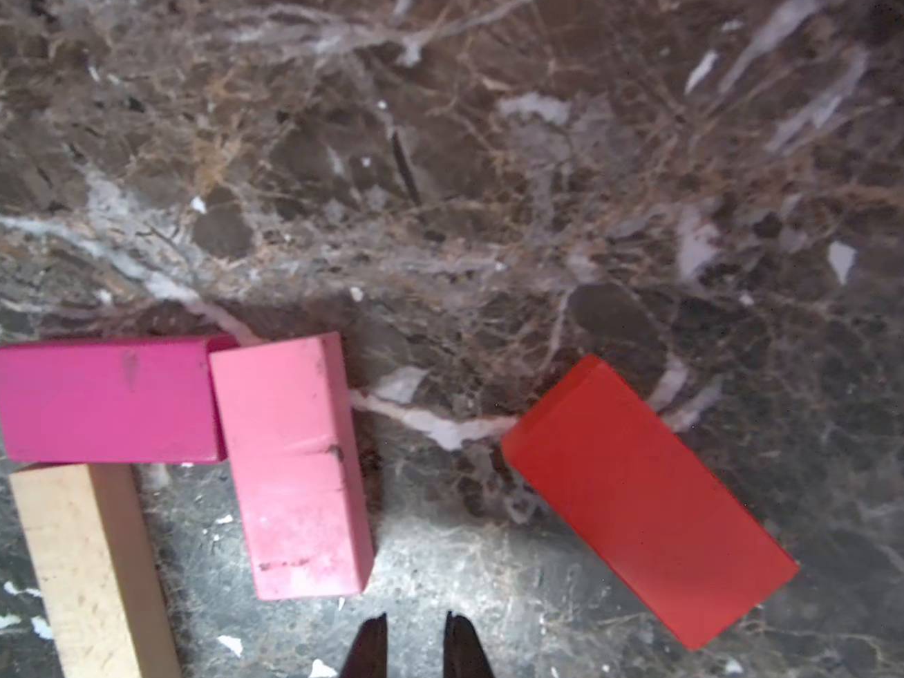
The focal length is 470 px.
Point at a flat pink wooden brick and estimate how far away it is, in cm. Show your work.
Location: (290, 464)
Endpoints: (273, 343), (314, 596)
Apparent size = √((314 - 273)² + (596 - 343)²) = 256 px
True size ≈ 6.0 cm
Distance from the camera = focal length × true size / apparent size = 470 × 6.0 / 256 = 11.0 cm
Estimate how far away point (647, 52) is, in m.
0.102
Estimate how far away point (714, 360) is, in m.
0.110
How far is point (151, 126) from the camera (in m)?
0.119
